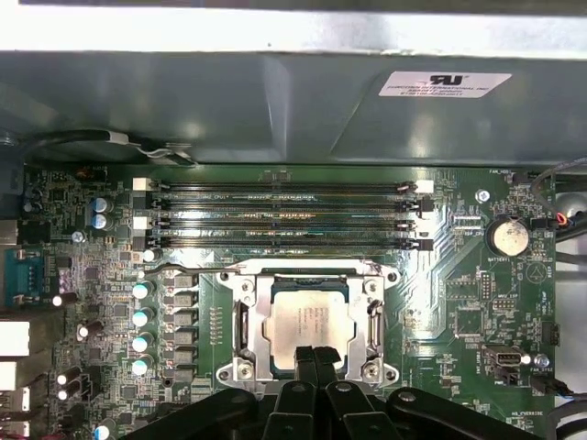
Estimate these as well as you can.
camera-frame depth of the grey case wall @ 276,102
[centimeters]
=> 11.3 cm
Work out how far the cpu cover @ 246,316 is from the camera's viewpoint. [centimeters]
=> 20.0 cm
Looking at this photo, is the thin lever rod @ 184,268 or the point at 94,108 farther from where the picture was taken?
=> the thin lever rod @ 184,268
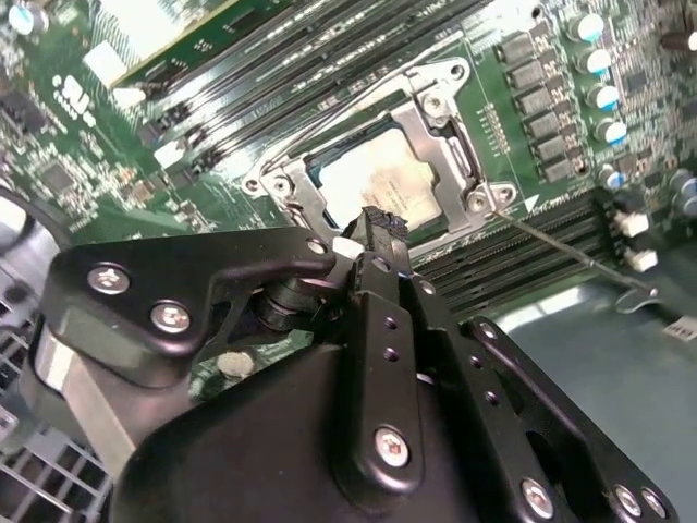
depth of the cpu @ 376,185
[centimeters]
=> 17.8 cm
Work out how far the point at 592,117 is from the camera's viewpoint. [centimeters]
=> 16.9 cm
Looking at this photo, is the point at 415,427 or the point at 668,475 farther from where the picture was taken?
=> the point at 668,475
